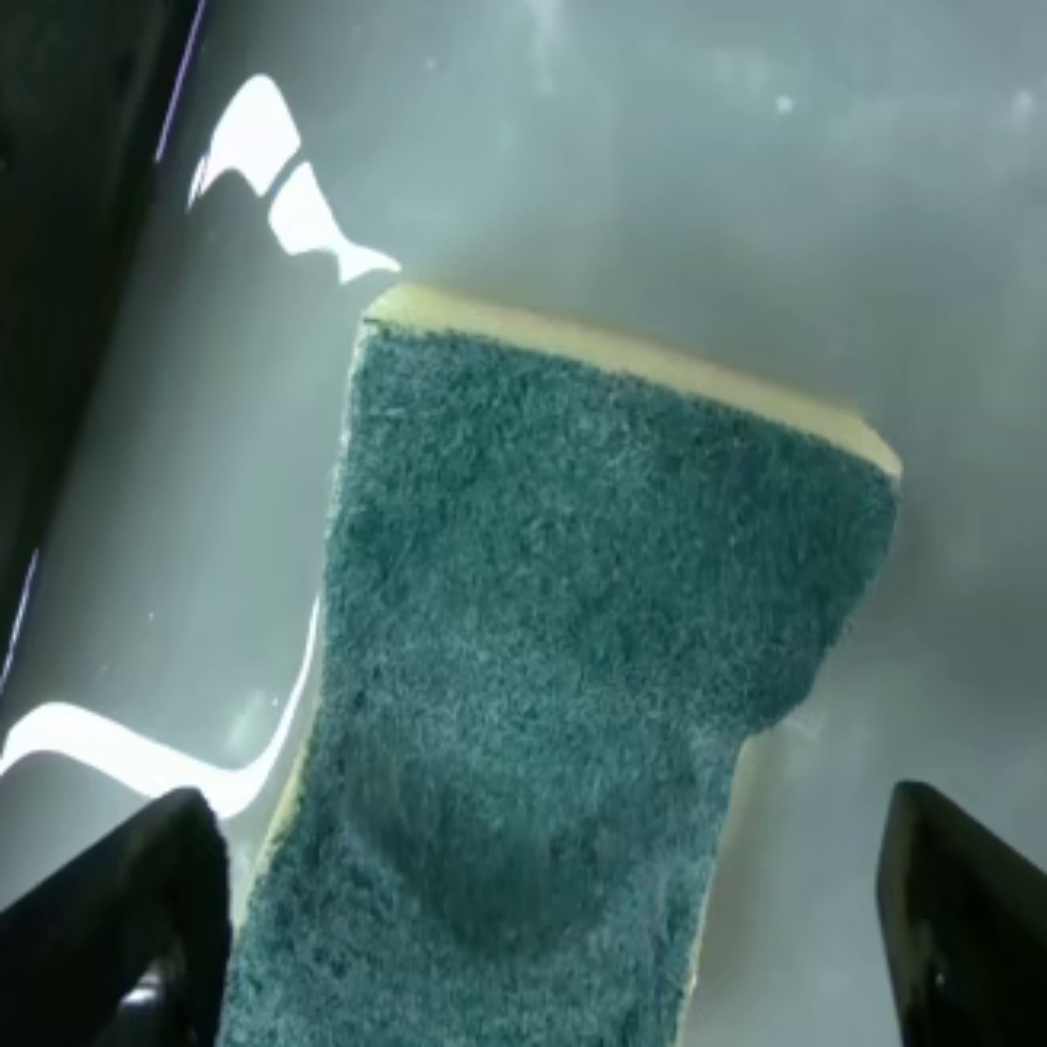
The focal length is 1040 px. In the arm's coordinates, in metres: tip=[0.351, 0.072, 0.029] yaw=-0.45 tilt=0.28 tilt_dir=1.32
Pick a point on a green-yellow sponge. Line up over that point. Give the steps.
Green-yellow sponge: at (582, 633)
Going straight down, the gripper lands at: (548, 797)
Error right in the picture ≈ 0.003 m
Error up in the picture ≈ 0.017 m
Picture right, in the arm's axes = (cos(yaw), sin(yaw)) = (cos(-0.45), sin(-0.45)) = (0.900, -0.435)
Picture up, in the arm's axes = (-sin(yaw), cos(yaw)) = (0.435, 0.900)
Move = error right · picture right + error up · picture up = 0.003 · (0.900, -0.435) + 0.017 · (0.435, 0.900) = (0.010, 0.014) m
Target = tip + move = (0.351, 0.072) + (0.010, 0.014) = (0.361, 0.086) m
Length of the move = √(0.010² + 0.014²) = 0.017 m
Lined up before the move (within 0.02 m)? 0.017 < 0.02, so yes
